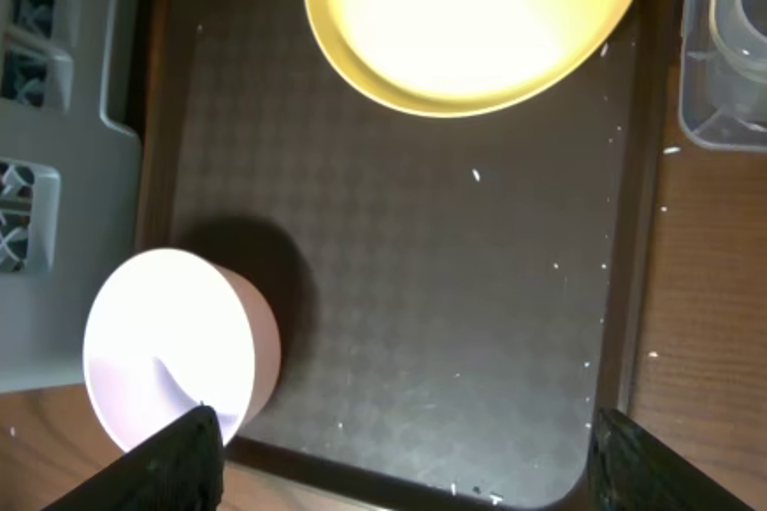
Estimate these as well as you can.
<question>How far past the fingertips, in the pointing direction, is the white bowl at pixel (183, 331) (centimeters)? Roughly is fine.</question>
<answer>23</answer>
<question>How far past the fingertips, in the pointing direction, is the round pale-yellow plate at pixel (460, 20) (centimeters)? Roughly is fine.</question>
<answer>26</answer>
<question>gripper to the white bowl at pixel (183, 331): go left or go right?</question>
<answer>left</answer>
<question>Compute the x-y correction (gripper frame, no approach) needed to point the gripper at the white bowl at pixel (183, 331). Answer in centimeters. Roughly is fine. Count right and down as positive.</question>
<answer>(-14, 12)</answer>
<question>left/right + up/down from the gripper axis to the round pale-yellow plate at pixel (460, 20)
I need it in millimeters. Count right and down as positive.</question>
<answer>(32, -56)</answer>
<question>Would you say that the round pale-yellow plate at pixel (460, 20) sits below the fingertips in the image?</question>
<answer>no</answer>
